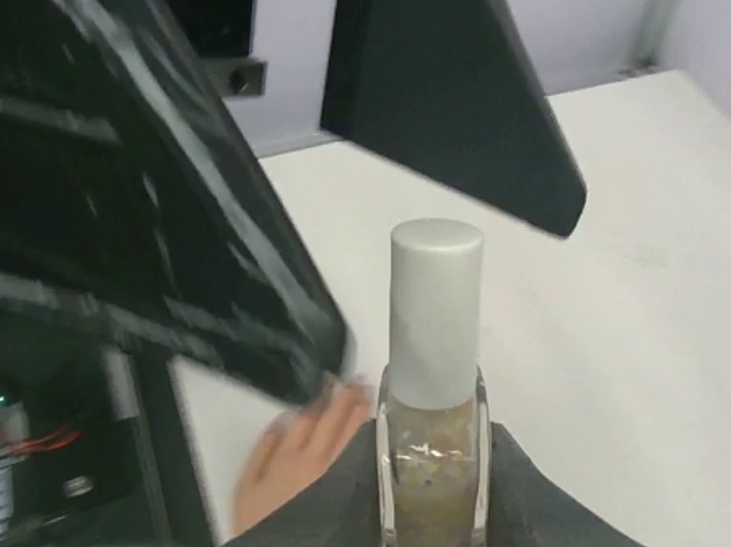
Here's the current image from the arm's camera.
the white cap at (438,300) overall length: 33 millimetres
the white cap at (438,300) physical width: 16 millimetres
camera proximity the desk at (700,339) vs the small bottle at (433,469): the small bottle
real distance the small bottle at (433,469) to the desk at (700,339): 554 millimetres
